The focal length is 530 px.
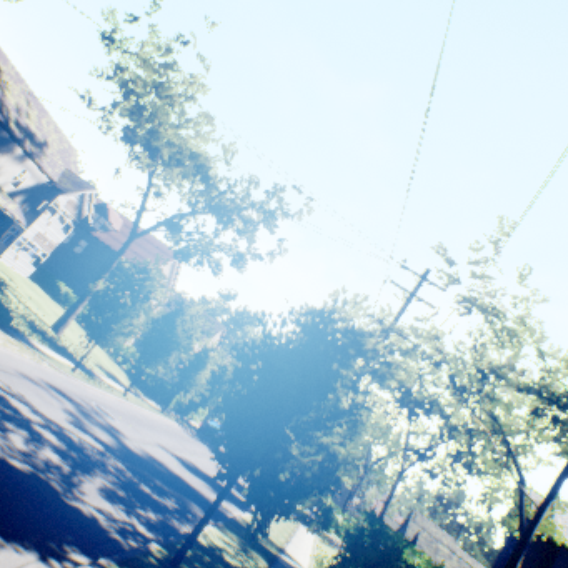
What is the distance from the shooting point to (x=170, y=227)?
34055mm

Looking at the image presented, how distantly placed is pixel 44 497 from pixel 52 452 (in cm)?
275

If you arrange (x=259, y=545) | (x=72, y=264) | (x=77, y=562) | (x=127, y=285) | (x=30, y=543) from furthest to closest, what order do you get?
(x=72, y=264), (x=127, y=285), (x=259, y=545), (x=77, y=562), (x=30, y=543)

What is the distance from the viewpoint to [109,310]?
25.4 metres

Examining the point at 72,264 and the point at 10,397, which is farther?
the point at 72,264

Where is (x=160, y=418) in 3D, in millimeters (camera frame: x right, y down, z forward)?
(-8065, 8629, 35350)

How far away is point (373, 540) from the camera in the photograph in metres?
20.6

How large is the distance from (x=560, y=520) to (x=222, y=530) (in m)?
22.0

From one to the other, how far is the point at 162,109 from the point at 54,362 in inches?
684

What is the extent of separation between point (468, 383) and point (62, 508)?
58.9ft

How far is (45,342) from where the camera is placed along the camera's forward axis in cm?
2707

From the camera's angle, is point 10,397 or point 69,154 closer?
point 10,397

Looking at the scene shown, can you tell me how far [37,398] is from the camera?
1527 centimetres

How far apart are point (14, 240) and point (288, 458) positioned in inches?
1409

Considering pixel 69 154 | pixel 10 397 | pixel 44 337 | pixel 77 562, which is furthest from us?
pixel 69 154

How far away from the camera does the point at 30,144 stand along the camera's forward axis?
37.3 m

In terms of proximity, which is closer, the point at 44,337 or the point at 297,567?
the point at 297,567

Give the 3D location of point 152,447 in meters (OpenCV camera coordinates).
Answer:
(-5.39, 6.55, 22.20)

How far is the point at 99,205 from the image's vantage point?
2147 inches

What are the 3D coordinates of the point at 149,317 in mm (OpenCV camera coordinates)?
(-6503, 1503, 25666)

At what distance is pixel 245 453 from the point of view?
11.1 metres

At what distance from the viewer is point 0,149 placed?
34820 millimetres

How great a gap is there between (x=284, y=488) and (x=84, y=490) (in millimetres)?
4048
